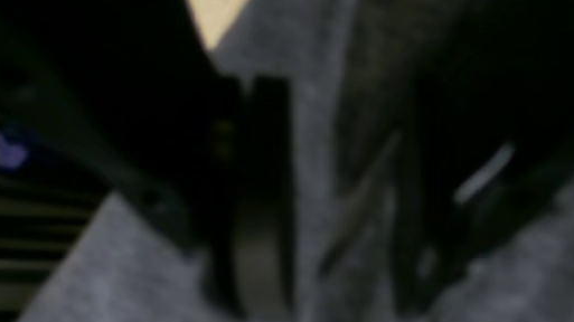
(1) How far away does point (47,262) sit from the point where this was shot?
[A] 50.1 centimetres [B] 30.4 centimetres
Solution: [B]
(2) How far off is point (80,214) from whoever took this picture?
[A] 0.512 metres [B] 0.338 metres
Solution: [B]
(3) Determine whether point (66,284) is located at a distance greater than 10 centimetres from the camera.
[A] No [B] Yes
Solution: [B]
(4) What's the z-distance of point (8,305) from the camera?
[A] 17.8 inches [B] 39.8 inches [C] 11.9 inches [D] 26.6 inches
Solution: [C]
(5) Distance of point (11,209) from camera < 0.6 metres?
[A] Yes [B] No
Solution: [A]
